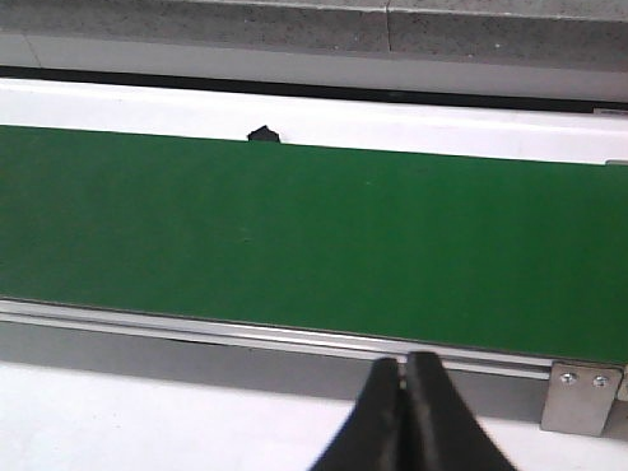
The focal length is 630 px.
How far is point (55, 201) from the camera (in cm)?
40.6
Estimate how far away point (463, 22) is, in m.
0.499
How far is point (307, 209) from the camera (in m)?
0.386
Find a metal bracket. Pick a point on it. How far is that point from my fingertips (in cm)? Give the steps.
Where the fingertips would meet: at (419, 404), depth ≈ 11.7 cm
Metal bracket: at (581, 393), depth ≈ 32.1 cm
Forward = object depth - fingertip depth = 32.1 - 11.7 = 20.4 cm
Right of the fingertips ≈ 8.8 cm
Down from the fingertips ≈ 5.0 cm
Total distance = sqrt(forward^2 + right^2 + down^2) = sqrt(20.4^2 + 8.8^2 + 5.0^2) = 22.8 cm
